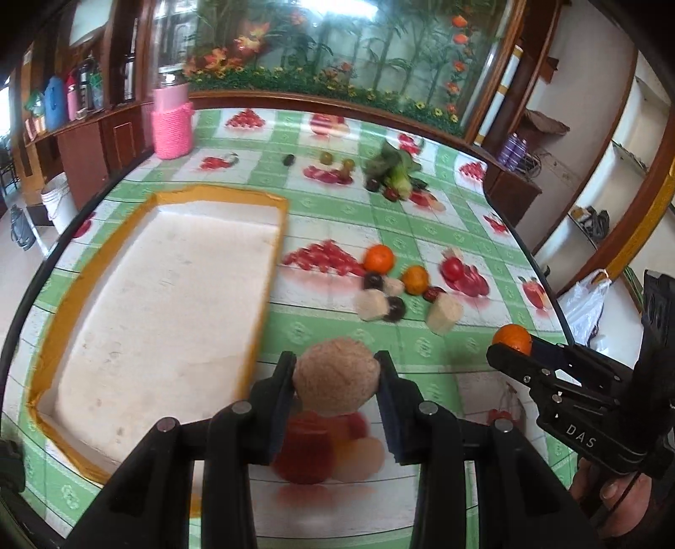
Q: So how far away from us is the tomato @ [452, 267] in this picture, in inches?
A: 11.7 in
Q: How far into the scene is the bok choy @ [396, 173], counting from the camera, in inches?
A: 15.8 in
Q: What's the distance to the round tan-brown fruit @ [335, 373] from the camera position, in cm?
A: 9.7 cm
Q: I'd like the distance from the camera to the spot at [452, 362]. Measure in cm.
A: 23.5 cm
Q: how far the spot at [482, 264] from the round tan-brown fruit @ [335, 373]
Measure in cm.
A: 35.8 cm
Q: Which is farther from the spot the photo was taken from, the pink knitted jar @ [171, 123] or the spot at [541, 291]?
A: The spot at [541, 291]
